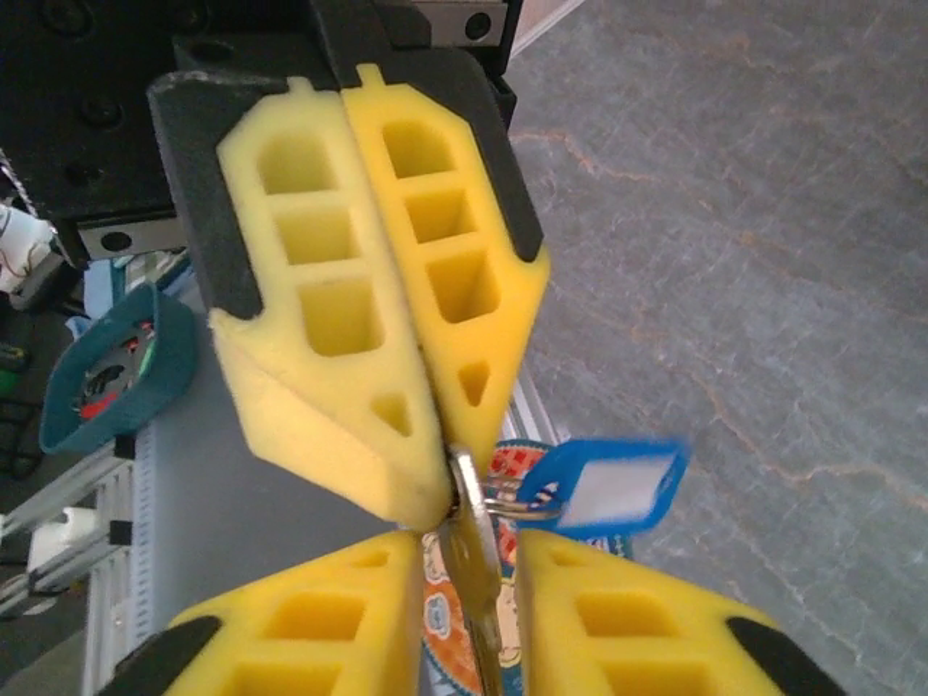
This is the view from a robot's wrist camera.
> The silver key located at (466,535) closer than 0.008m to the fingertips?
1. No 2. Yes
1
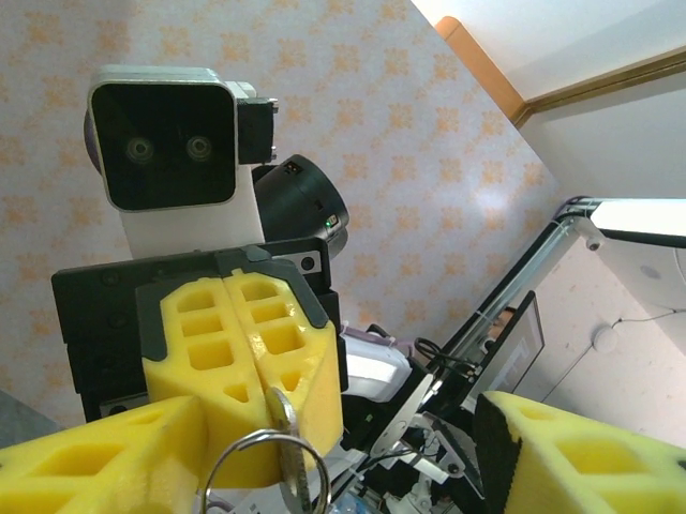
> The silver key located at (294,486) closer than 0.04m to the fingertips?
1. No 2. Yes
2
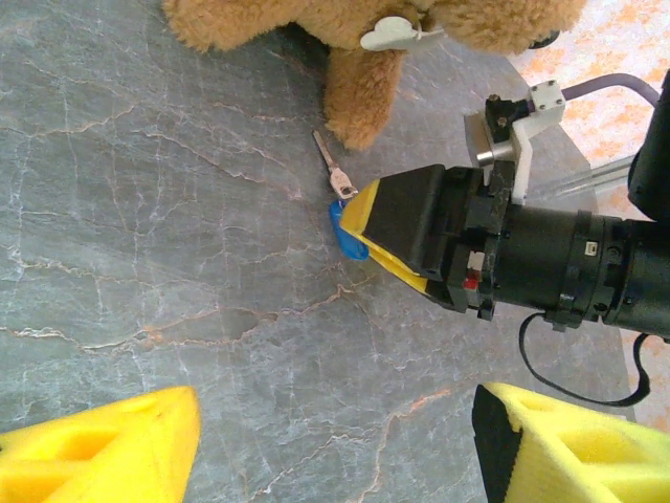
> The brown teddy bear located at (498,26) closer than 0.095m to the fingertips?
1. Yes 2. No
2
